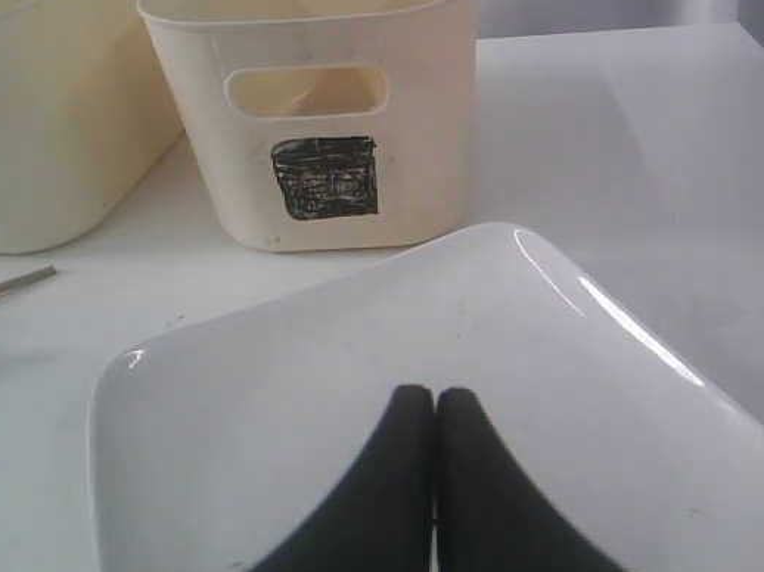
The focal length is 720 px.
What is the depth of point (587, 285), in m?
0.363
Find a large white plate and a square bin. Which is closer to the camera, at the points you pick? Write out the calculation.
Large white plate: at (255, 406), depth ≈ 33.1 cm
Square bin: at (418, 137), depth ≈ 36.5 cm
Compare the depths: 33.1 < 36.5
Closer: large white plate
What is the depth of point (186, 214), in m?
0.468
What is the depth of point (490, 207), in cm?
46.0
